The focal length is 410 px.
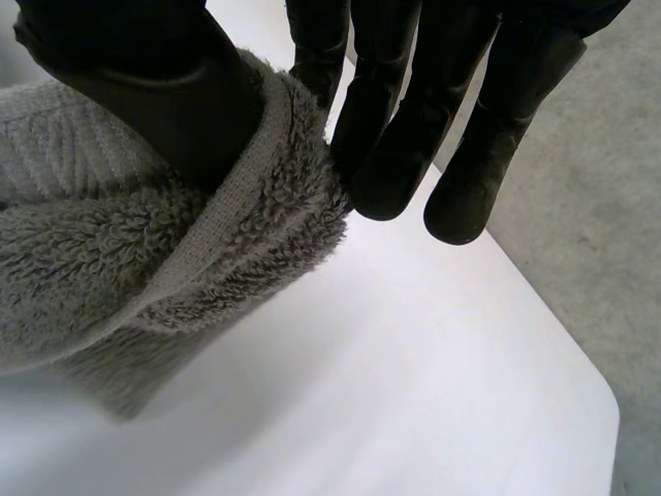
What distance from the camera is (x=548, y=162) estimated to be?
607mm

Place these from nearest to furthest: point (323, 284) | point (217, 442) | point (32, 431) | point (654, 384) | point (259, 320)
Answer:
point (32, 431) → point (217, 442) → point (259, 320) → point (323, 284) → point (654, 384)

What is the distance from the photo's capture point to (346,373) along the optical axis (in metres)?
0.351

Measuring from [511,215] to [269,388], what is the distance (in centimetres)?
51.9

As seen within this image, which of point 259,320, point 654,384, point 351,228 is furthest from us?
point 654,384

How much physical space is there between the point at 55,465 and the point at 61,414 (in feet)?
0.083

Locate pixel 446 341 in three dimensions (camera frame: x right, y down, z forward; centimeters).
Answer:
(13.3, 10.8, 45.1)

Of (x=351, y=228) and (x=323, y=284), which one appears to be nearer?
(x=323, y=284)

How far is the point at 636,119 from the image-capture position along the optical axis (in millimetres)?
529

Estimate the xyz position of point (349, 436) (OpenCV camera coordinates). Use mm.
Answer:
(18, 150, 318)

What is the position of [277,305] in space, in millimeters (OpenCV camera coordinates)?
(-43, 52, 350)

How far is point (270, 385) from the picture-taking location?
0.305 metres

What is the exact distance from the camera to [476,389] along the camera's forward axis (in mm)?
435

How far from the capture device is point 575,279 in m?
0.628

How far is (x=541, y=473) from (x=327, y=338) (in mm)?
286

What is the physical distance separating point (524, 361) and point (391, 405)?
258 millimetres

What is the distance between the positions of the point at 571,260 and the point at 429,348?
0.346 meters

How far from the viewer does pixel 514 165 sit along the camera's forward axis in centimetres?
63.8

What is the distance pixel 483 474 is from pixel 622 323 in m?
0.387

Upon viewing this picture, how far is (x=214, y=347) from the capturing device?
29.8 centimetres

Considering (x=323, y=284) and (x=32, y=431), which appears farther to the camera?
(x=323, y=284)

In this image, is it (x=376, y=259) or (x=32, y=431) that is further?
(x=376, y=259)

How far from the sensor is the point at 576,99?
1.849 feet
